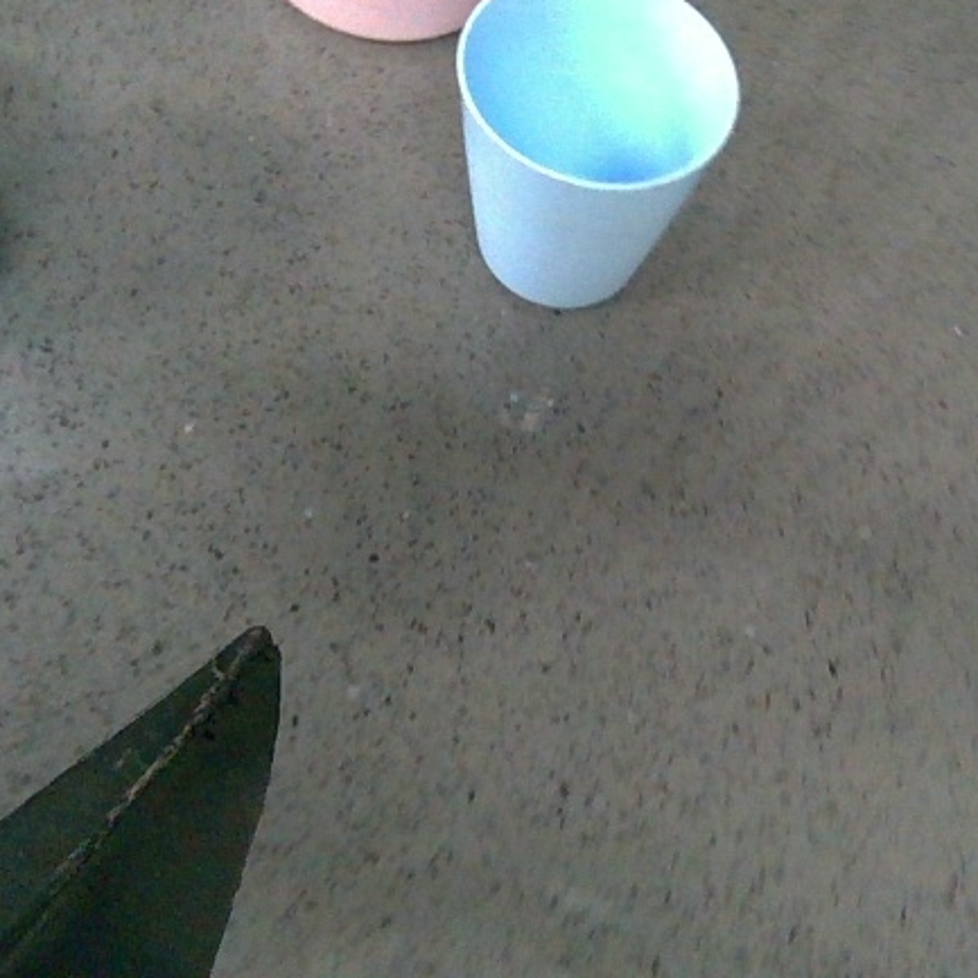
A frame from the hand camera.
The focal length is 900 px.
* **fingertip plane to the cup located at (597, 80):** 22.2 cm
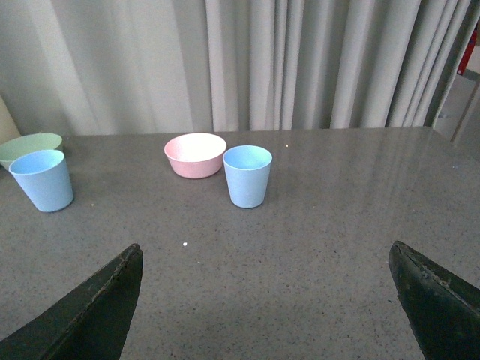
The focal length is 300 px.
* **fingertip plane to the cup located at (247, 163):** 37.9 cm
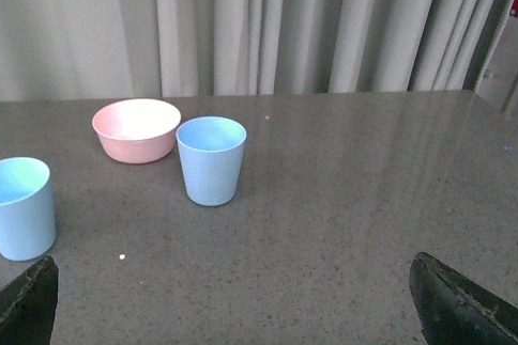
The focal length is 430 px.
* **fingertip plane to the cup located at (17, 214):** 23.6 cm
